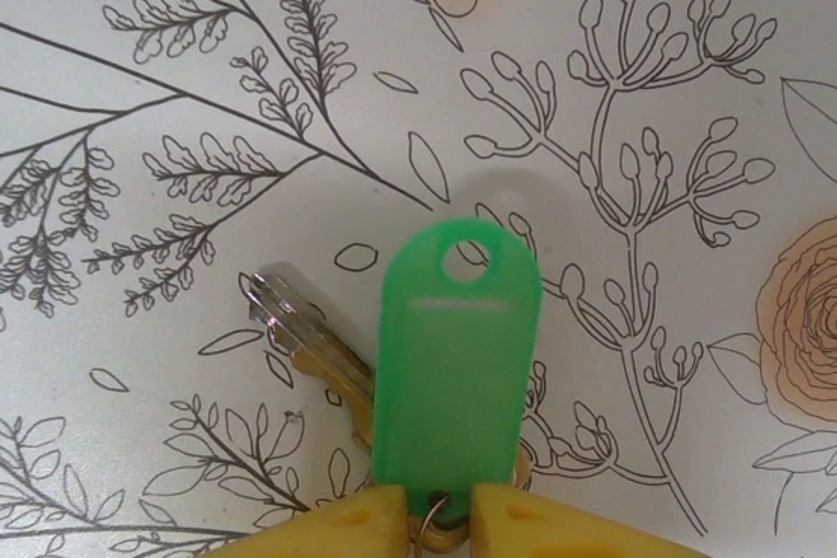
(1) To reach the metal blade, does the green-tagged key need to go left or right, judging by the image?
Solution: Left
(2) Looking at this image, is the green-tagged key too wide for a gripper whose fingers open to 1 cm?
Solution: Yes
